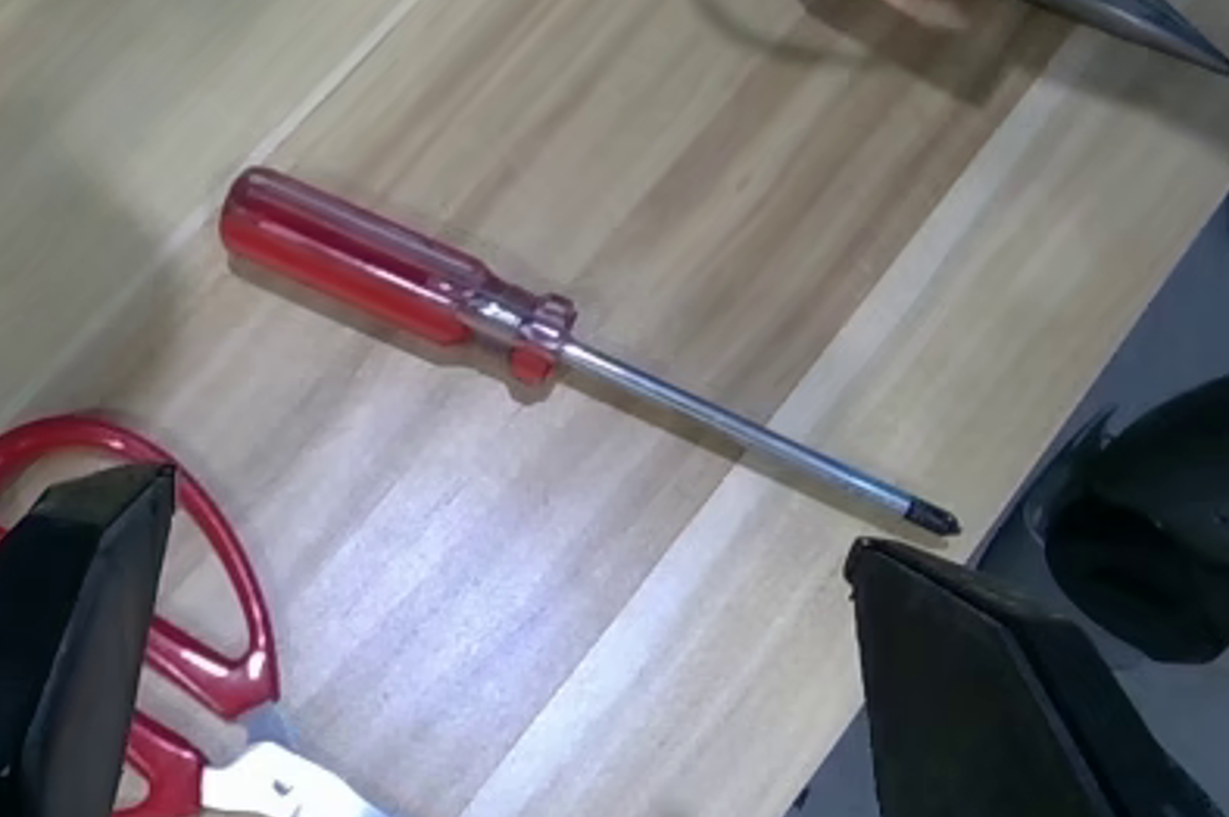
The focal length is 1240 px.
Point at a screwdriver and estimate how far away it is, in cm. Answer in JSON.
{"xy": [307, 235], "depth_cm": 28.8}
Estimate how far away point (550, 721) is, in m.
0.26
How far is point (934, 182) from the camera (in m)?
0.29
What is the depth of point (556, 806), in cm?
25.5
